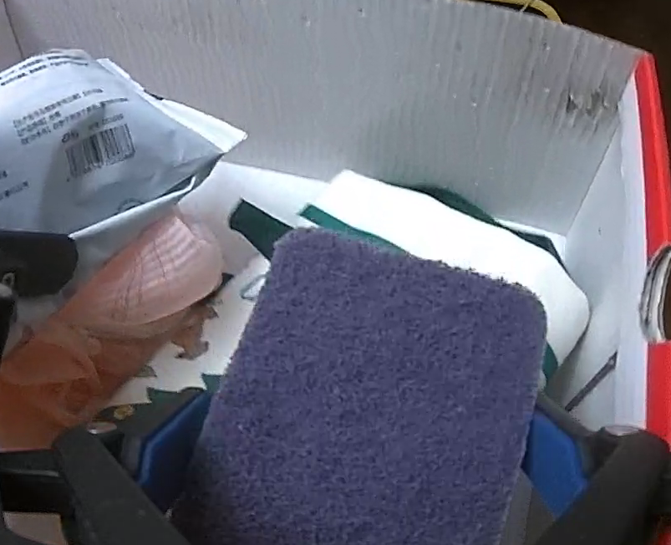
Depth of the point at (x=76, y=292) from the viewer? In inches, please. It's about 7.3 inches away.
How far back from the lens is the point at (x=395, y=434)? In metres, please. 0.119 metres, roughly.
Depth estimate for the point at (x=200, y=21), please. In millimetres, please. 227 millimetres from the camera.
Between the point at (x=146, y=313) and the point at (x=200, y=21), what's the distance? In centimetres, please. ~11.5 centimetres
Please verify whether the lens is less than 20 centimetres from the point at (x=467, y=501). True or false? true
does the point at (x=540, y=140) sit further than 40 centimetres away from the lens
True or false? false
